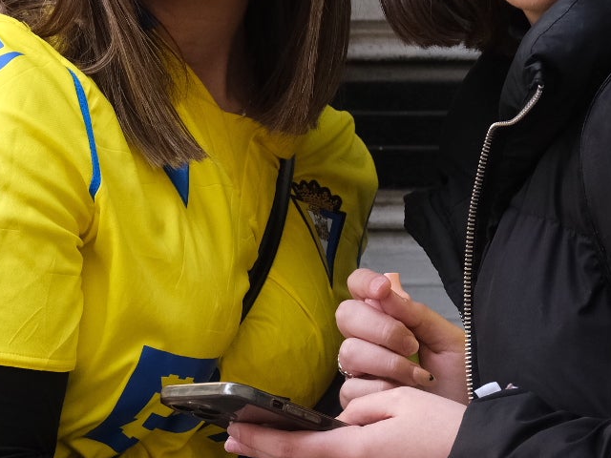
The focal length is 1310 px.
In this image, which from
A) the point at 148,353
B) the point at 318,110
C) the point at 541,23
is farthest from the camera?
the point at 318,110

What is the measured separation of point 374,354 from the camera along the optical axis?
195 centimetres

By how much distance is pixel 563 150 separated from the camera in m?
1.67

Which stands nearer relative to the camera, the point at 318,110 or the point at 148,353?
the point at 148,353

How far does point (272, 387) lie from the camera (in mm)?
2162

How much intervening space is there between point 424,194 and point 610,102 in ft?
2.13

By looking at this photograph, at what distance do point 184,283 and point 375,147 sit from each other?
129 centimetres

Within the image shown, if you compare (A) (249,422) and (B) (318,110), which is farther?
(B) (318,110)

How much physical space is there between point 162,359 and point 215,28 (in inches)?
25.4

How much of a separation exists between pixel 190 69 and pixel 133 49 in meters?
0.23

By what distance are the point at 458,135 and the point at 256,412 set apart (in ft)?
1.86

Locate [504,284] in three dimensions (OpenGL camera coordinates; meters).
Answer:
(0.25, -0.07, -1.68)

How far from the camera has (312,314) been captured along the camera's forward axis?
222 centimetres

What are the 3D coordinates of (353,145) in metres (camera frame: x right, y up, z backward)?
(0.10, 0.17, -2.59)

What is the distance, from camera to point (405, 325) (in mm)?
2050

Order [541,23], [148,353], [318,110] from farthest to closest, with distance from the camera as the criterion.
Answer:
[318,110], [148,353], [541,23]

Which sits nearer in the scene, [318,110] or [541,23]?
[541,23]

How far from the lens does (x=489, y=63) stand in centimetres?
218

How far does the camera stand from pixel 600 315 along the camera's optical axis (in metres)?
1.57

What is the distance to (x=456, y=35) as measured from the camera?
7.52ft

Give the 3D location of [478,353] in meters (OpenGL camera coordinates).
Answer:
(0.23, -0.16, -1.74)

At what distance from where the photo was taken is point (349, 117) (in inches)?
103

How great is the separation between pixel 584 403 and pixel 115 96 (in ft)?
2.77
